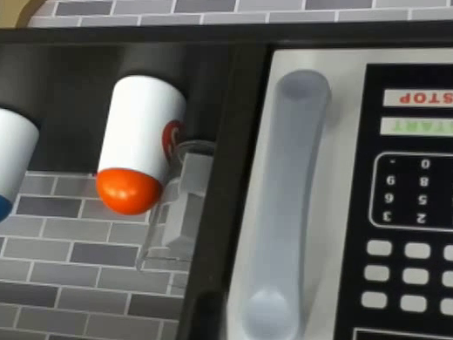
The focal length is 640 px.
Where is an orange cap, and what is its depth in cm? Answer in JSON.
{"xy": [127, 187], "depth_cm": 26.7}
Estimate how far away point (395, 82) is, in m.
0.23
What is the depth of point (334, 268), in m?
0.21
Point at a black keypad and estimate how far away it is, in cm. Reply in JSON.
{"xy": [425, 182], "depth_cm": 21.8}
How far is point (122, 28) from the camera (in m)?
0.26
